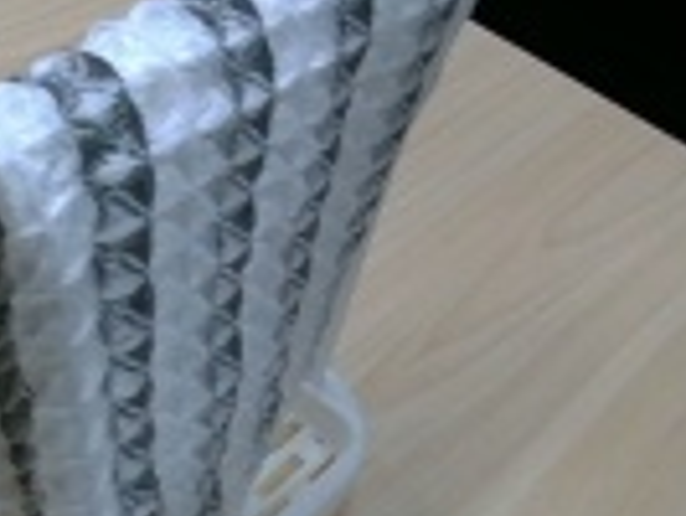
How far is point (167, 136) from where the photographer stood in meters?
0.167

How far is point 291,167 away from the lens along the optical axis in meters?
0.208

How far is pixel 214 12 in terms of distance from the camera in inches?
7.08

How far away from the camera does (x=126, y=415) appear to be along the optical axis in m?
0.182

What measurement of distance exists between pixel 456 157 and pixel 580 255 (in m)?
0.073

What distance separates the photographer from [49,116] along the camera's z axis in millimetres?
151

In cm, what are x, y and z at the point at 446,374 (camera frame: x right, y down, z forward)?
(3.7, 4.3, 41.6)

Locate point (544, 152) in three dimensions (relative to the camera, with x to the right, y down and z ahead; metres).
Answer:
(0.092, -0.049, 0.540)

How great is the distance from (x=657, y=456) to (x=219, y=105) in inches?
11.31

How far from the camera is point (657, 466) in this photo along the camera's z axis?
1.346 ft

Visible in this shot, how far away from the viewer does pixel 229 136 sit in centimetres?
18.3

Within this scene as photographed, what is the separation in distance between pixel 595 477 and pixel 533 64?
0.263 meters

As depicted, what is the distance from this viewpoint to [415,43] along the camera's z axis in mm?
234

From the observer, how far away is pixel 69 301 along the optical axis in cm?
15.5

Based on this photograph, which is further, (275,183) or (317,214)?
(317,214)

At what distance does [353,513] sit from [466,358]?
9.0 centimetres

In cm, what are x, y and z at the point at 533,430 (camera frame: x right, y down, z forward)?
(6.7, 6.2, 40.7)

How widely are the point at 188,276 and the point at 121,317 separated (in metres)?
0.020
